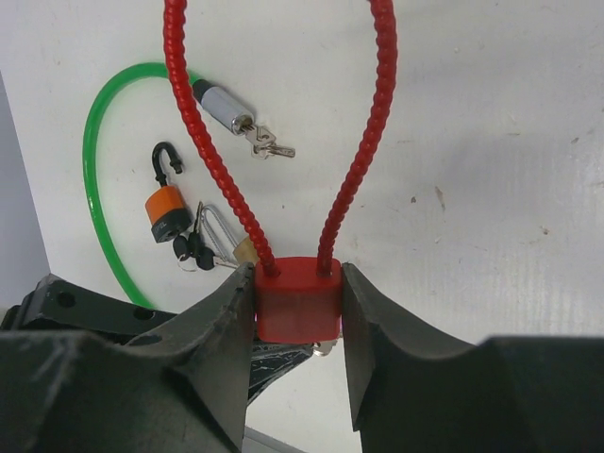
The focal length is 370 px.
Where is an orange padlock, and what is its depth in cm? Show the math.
Location: (168, 212)
Edge pixels: (157, 144), (173, 237)
Size in the image = √((173 - 157)² + (237 - 144)²) = 94 px
True size ≈ 9.1 cm
Depth = focal length × true size / size in the image = 370 × 9.1 / 94 = 35.8 cm
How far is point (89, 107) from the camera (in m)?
0.415
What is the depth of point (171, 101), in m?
0.335
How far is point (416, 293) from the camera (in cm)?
24.2
